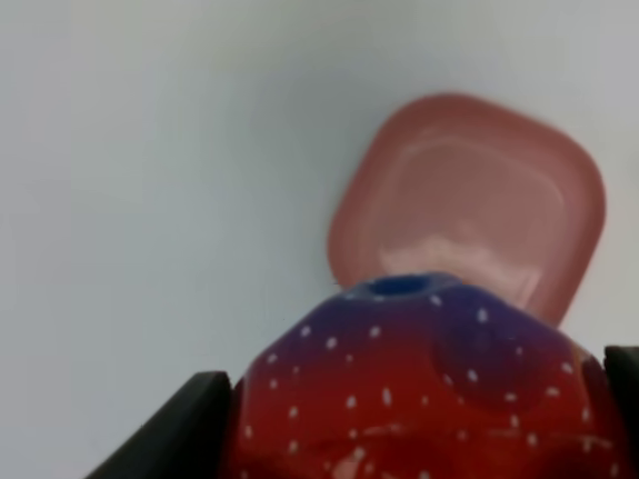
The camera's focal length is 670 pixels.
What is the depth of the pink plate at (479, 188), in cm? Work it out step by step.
Physical span: about 14.0 cm
Edges: (351, 180), (603, 227)
Apparent span = sqrt((603 - 351)^2 + (227 - 180)^2) = 256 px
Depth = focal length * physical span / apparent span = 670 * 14.0 / 256 = 36.6 cm
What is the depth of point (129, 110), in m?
0.43
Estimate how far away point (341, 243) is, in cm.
38.0
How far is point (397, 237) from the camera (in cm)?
37.9
